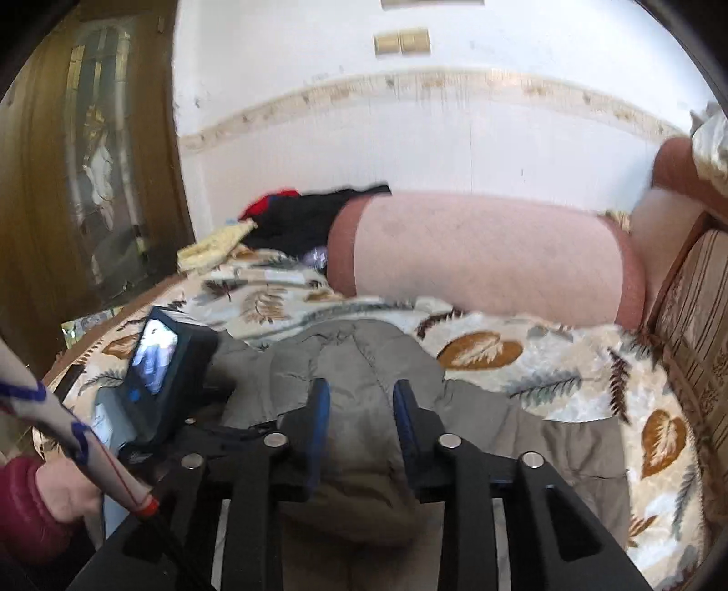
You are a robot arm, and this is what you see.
Input: So how far away from us is point (181, 301) in this picture?
Output: Approx. 657 millimeters
Input: Point (316, 170) is how far from the camera?
Output: Approx. 861 millimeters
Input: Point (284, 80) or point (227, 495): which one is nearer the camera?
Output: Point (227, 495)
Input: Point (131, 269) is how far from the camera?
Output: Approx. 889 millimeters
Input: Please verify whether the lens is less than 400 millimeters from point (558, 204).
Output: Nope
Input: From the camera, how far is point (376, 284)?
Output: Approx. 625 millimeters
